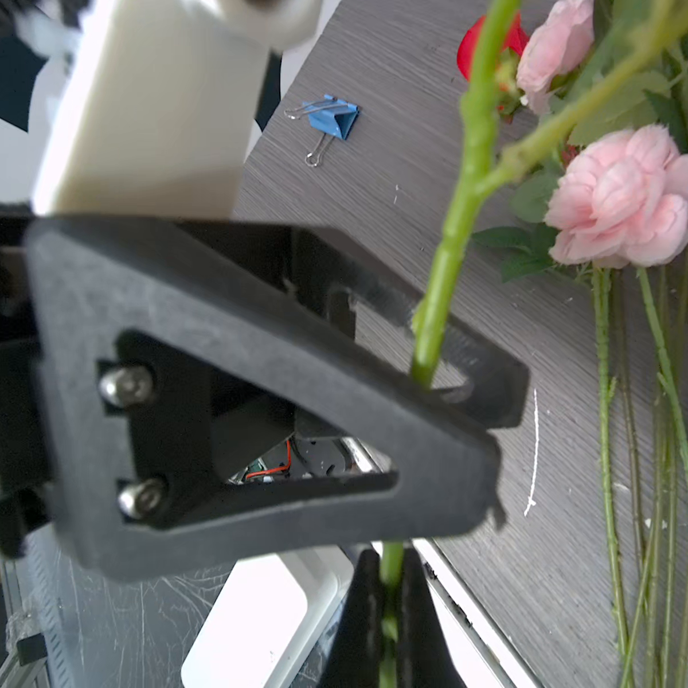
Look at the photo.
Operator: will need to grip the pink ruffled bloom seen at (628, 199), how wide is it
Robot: Around 2.7 inches
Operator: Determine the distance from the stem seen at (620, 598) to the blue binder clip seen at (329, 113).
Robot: Around 17.4 inches
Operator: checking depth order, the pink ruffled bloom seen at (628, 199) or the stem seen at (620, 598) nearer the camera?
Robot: The pink ruffled bloom
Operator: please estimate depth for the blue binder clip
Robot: Around 15.4 inches
